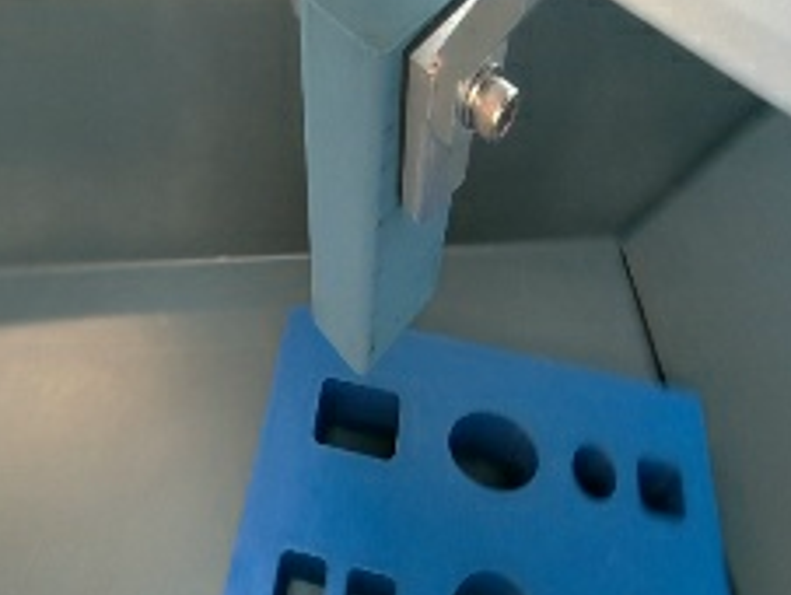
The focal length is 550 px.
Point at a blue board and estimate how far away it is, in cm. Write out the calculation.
Position in the image: (575, 505)
Opposite edges: (246, 509), (715, 509)
Apparent size = 715 − 246 = 469 px
Physical size ≈ 23.0 cm
Distance = focal length × physical size ÷ apparent size = 550 × 23.0 ÷ 469 = 27.0 cm
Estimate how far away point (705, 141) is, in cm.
35.6
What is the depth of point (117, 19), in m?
0.30
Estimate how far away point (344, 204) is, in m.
0.14
